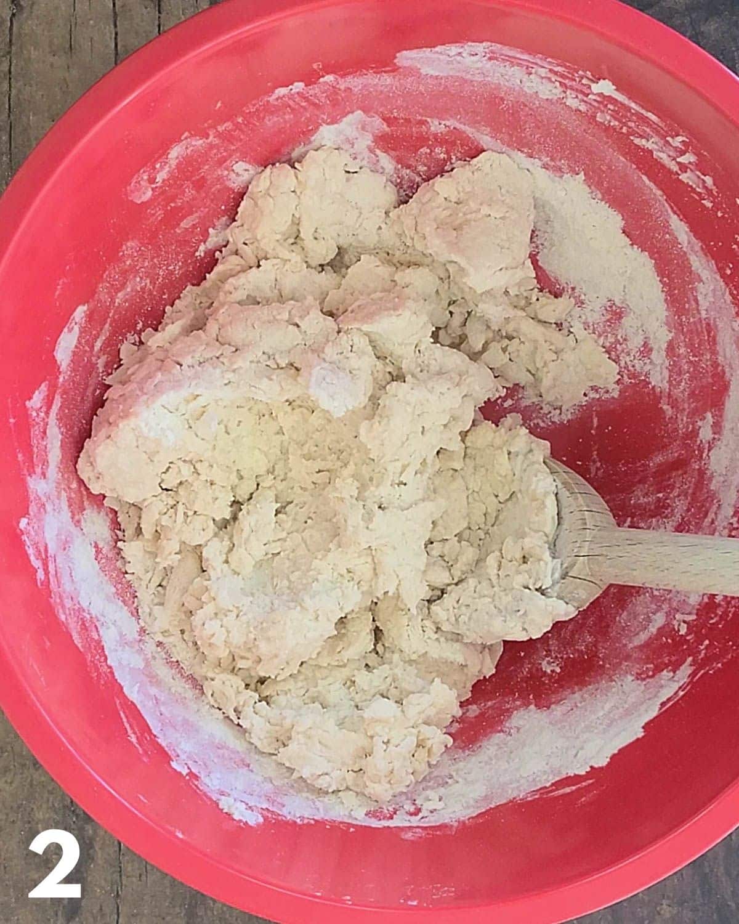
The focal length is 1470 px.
Query: Width across the shaggy dough, please.
Result: 0.14m or so.
Query: If I'm looking through this camera, how far away is the shaggy dough?
Result: Approximately 0.45m.
